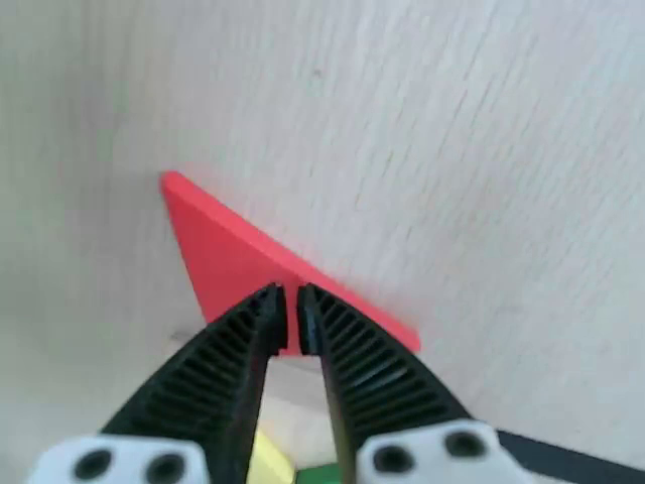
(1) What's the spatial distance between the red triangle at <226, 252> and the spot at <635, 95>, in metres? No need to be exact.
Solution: 0.12 metres.
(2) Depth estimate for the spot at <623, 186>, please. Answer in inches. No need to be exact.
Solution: 5 inches.
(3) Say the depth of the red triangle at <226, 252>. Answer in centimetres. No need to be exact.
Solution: 14 centimetres.
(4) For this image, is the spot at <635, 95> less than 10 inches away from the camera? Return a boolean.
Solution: True
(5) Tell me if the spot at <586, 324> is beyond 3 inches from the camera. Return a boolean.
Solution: True
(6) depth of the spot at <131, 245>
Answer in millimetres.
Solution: 149 millimetres.
